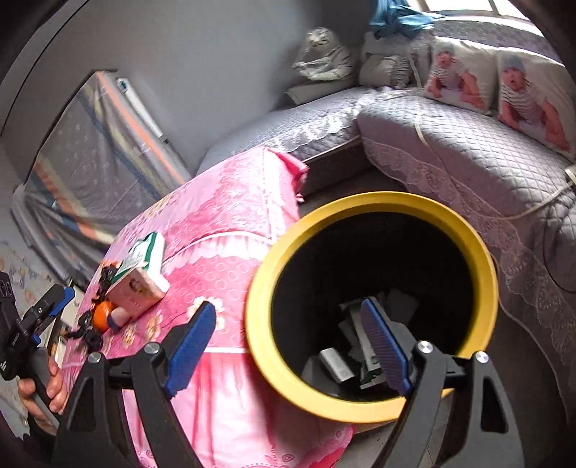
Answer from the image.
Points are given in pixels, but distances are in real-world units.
The straight-line distance between pixel 218,88 and pixel 347,318 is 1959 mm.
The image puts pixel 305,128 at a depth of 974 mm.
The real-world distance between pixel 402,231 and pixel 305,128 is approximately 895 mm.
Measured from the camera, pixel 295,73 is 1496 mm away.
From the viewpoint of this photo, pixel 326,264 is 328 mm away.
